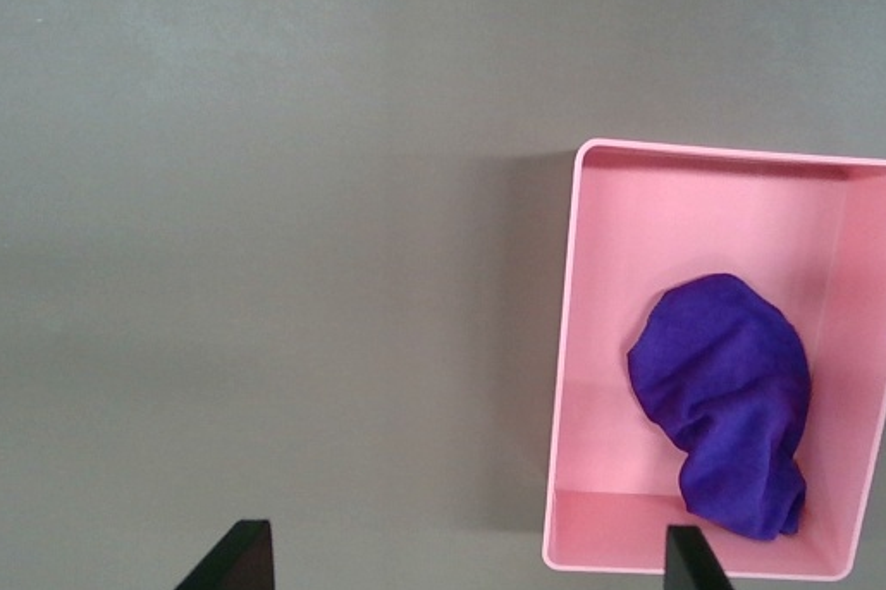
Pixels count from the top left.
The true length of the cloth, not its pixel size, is 231 millimetres.
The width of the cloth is 131 millimetres.
